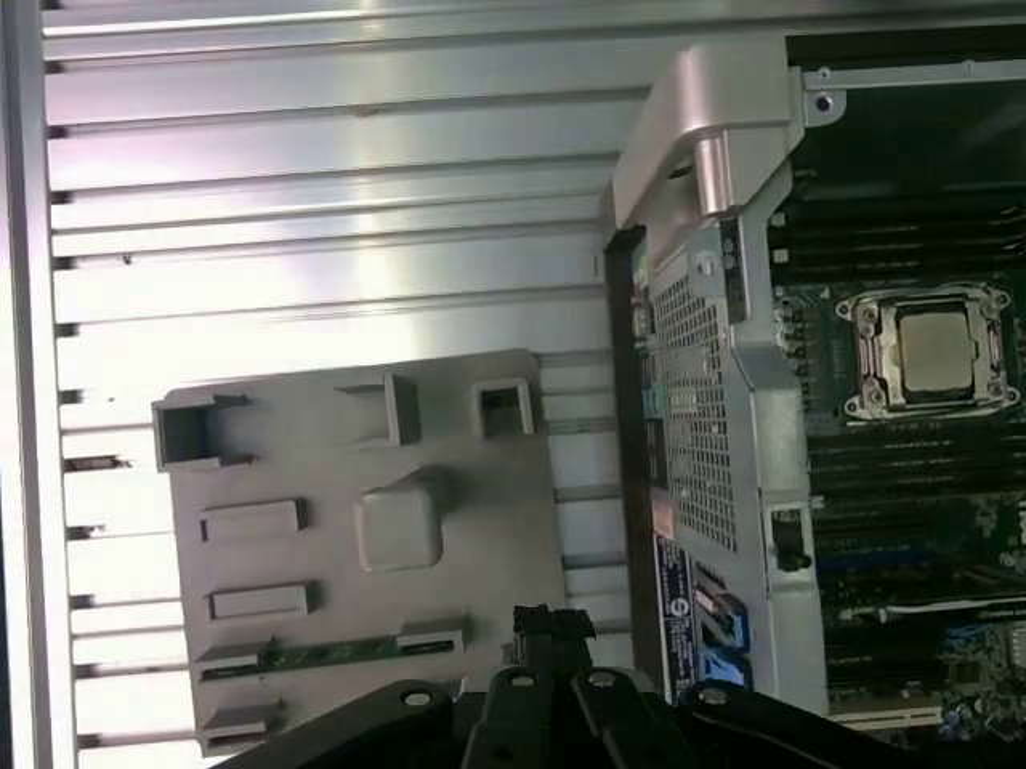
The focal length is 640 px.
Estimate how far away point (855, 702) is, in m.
0.350
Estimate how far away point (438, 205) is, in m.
0.378
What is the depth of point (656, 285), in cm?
31.2
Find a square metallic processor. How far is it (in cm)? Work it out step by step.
Location: (938, 348)
Edges: (937, 313), (937, 391)
Apparent size = 391 − 313 = 78 px
Physical size ≈ 4.4 cm
Depth = focal length × physical size ÷ apparent size = 640 × 4.4 ÷ 78 = 36.1 cm
